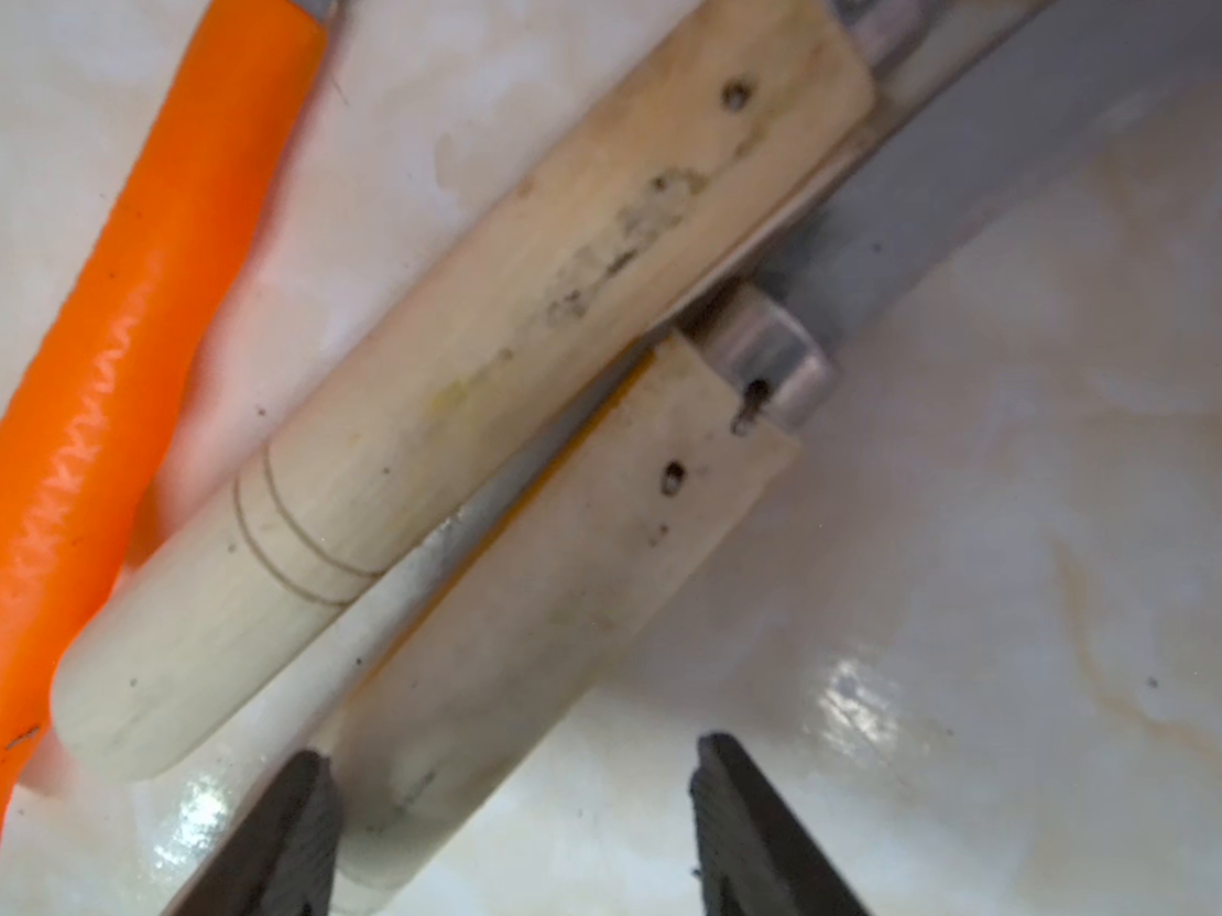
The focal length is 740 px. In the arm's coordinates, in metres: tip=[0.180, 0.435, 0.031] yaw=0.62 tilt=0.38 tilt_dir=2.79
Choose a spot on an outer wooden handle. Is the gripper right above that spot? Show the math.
Outer wooden handle: pixel (547, 552)
Going straight down, the gripper lands at: (524, 786)
Gap right in the image: about 0.002 m
Gap up in the image: about 0.030 m
Image right, in the arm's axes = (cos(yaw), sin(yaw)) = (cos(0.62), sin(0.62)) = (0.814, 0.581)
Image up, in the arm's axes = (-sin(yaw), cos(yaw)) = (-0.581, 0.814)
Move = gap right * image right + gap up * image up = 0.002 * (0.814, 0.581) + 0.030 * (-0.581, 0.814) = (-0.016, 0.026) m
Goal = tip + move = (0.180, 0.435) + (-0.016, 0.026) = (0.164, 0.461) m
Length of the move = sqrt((-0.016)^2 + 0.026^2) = 0.031 m
Lined up (within 0.02 m)? 0.031 >= 0.02, so no
